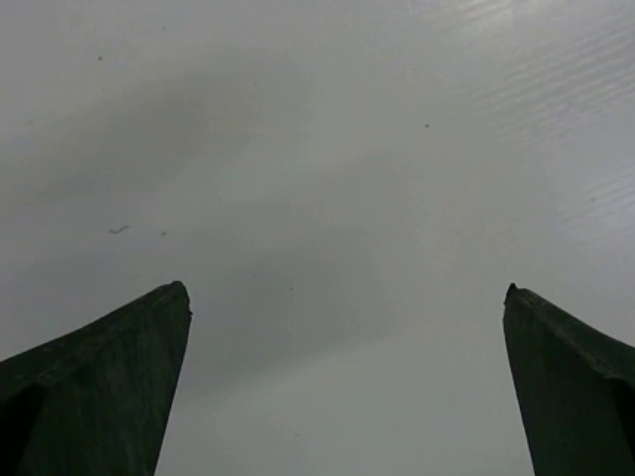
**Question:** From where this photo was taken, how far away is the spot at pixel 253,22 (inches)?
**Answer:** 10

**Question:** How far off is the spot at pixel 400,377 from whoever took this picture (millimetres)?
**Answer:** 304

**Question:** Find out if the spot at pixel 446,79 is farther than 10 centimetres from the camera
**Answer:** Yep.

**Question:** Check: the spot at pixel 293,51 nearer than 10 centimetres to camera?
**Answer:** Nope.

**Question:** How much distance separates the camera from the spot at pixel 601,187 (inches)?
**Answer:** 10

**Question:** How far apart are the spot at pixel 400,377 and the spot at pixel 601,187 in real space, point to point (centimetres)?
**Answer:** 14

